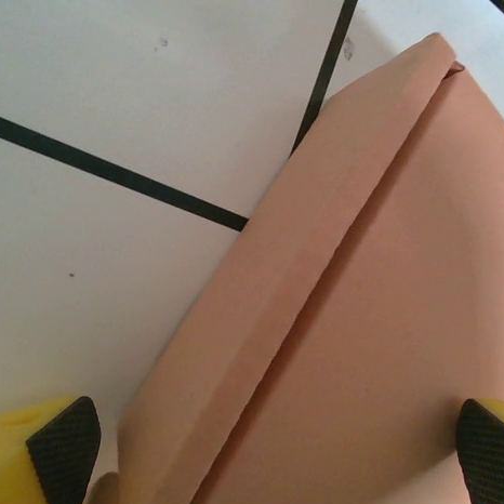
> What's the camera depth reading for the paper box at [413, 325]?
88mm
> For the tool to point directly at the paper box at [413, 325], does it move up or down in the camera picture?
up
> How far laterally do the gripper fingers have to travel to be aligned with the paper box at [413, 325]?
28mm to the right
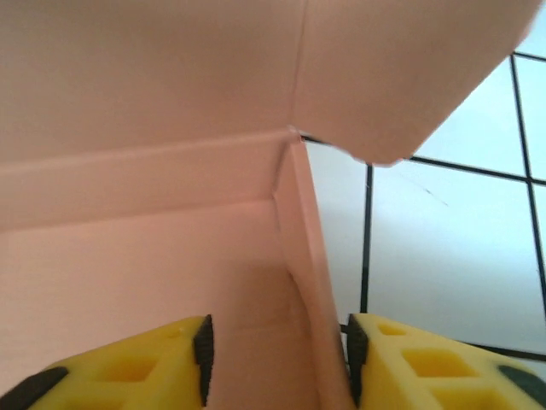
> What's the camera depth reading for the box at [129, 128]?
101mm
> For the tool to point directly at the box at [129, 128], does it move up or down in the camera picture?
up
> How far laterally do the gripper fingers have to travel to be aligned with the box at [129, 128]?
46mm to the left
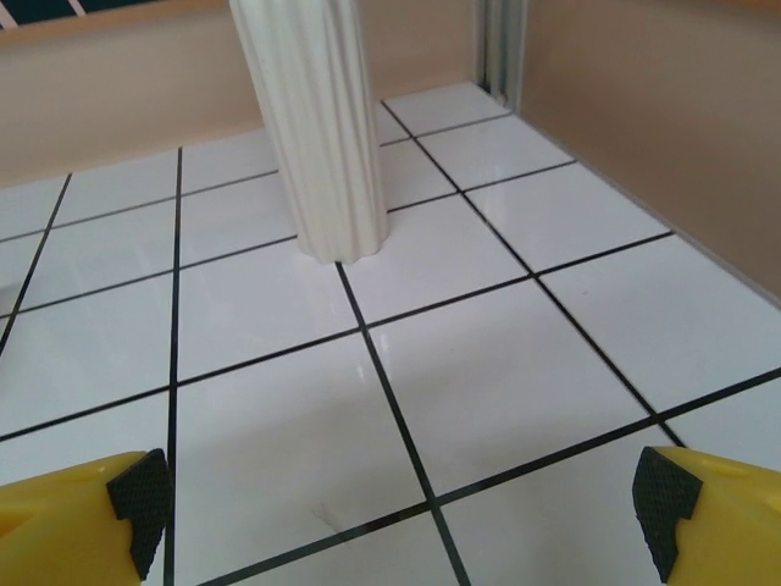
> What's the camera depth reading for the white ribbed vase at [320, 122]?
235mm
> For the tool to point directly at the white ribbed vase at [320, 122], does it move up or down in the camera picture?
up
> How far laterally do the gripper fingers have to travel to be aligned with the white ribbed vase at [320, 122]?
37mm to the left
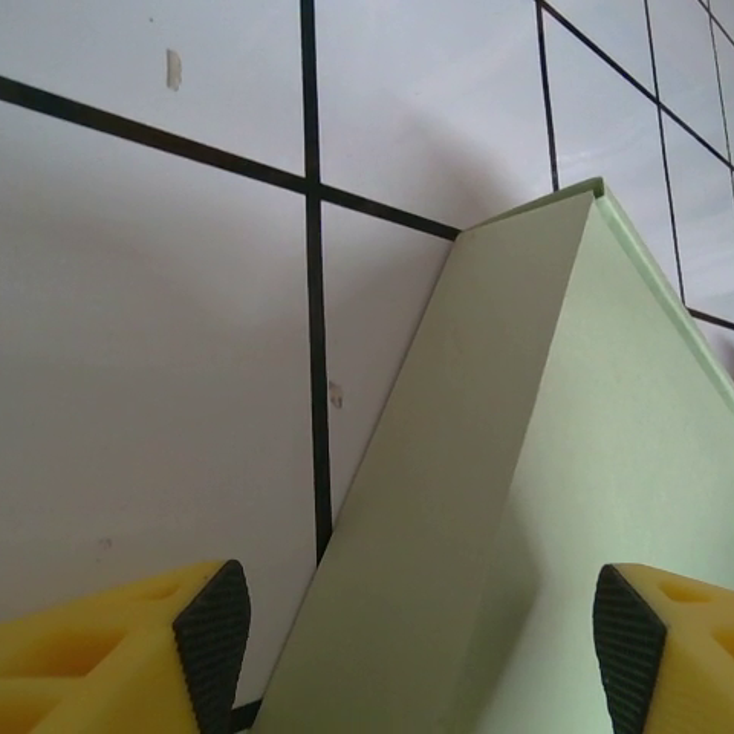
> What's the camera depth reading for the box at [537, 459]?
106mm
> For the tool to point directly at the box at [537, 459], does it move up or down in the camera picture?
up
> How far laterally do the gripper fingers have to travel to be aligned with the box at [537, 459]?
20mm to the right
